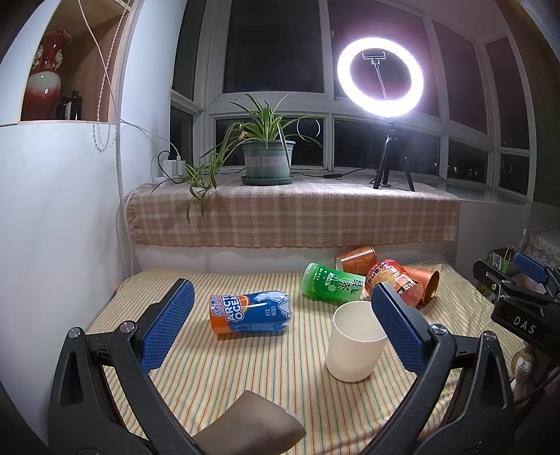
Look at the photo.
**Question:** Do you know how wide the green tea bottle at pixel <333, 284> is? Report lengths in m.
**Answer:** Approximately 0.065m.

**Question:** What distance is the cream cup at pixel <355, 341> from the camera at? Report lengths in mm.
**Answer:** I'd estimate 182mm.

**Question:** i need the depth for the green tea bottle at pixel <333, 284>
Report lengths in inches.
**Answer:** I'd say 14.2in.

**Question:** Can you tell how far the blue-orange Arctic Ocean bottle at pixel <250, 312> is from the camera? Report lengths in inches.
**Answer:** 11.3in from the camera.

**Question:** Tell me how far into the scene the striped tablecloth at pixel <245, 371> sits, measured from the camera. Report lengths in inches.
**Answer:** It's roughly 9.1in from the lens.

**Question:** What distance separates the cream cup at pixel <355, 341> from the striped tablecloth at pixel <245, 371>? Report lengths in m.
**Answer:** Close to 0.152m.

